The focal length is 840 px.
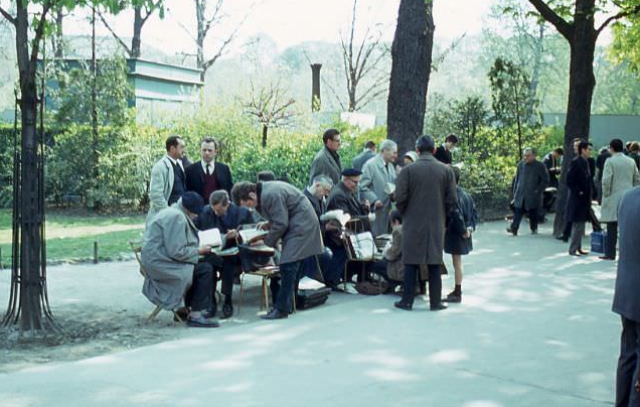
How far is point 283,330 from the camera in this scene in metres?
9.21

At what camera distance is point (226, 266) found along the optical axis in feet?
33.9

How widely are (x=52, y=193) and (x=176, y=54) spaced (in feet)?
88.9

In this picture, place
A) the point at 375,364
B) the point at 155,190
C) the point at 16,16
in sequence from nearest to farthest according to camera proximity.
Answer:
1. the point at 375,364
2. the point at 16,16
3. the point at 155,190

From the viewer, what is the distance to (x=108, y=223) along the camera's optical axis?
66.8 ft

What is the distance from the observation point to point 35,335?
8874 millimetres

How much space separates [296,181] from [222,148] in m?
4.39

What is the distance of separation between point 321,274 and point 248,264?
1237mm

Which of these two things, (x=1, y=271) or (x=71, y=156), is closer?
(x=1, y=271)

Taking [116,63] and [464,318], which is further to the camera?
[116,63]

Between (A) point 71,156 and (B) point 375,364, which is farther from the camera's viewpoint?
(A) point 71,156

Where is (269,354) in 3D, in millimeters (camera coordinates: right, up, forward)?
(-492, -1457, 8125)

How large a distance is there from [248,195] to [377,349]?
2655 mm

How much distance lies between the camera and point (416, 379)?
7.22 meters

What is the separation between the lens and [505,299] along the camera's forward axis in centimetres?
1093

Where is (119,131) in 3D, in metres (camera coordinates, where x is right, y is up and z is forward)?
(-5.32, 1.91, 22.21)

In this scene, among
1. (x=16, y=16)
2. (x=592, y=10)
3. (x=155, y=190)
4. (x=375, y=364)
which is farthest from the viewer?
(x=592, y=10)

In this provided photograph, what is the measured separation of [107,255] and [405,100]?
244 inches

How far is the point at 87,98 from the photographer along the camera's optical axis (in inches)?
876

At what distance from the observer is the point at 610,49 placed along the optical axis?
102 feet

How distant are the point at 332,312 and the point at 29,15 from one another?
5.04 metres

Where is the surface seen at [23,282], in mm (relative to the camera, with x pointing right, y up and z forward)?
(-3172, -845, 8940)

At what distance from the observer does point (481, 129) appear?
2272 centimetres
